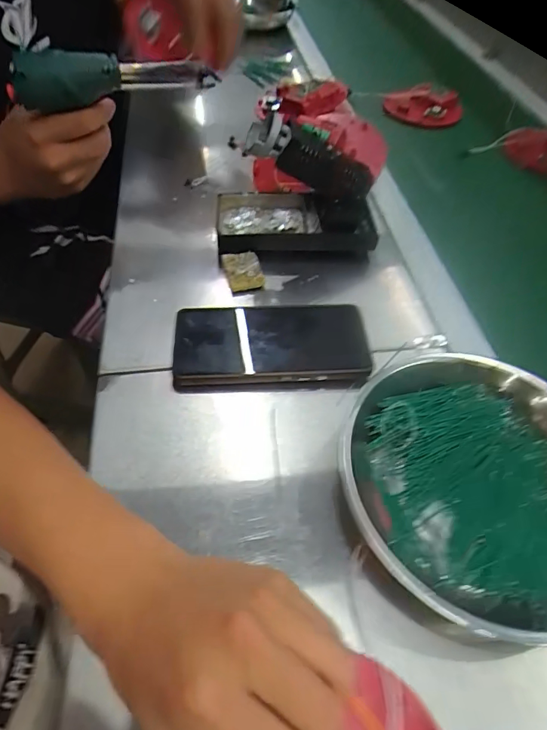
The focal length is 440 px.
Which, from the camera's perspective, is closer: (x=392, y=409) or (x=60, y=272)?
(x=392, y=409)

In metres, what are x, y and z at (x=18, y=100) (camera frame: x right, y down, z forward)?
(-0.241, -0.251, 0.420)

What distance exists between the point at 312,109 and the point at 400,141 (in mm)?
177

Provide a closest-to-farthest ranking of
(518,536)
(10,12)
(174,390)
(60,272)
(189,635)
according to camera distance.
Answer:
1. (189,635)
2. (518,536)
3. (174,390)
4. (10,12)
5. (60,272)

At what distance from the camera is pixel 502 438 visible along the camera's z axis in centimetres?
32.8

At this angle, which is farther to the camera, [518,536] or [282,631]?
[518,536]

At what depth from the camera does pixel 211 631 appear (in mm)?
183

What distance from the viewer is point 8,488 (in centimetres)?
26.6

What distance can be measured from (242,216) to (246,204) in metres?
0.03

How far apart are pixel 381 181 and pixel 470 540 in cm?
42.2

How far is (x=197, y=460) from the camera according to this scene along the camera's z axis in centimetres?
32.2

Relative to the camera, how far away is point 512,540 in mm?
289

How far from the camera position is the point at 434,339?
1.331 ft

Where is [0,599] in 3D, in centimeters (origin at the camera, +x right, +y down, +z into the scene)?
(-19.7, 16.9, 31.9)

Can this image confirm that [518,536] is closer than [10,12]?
Yes

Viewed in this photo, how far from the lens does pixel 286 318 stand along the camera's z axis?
40.1cm

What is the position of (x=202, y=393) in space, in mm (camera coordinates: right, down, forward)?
(-59, 23, 365)

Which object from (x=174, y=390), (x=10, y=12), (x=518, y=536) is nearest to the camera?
(x=518, y=536)

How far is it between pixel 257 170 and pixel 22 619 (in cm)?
53.0

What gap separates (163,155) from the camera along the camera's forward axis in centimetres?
84.7

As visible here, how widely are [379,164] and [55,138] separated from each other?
0.37m

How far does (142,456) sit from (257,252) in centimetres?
24.3

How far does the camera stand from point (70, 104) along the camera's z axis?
0.41 m
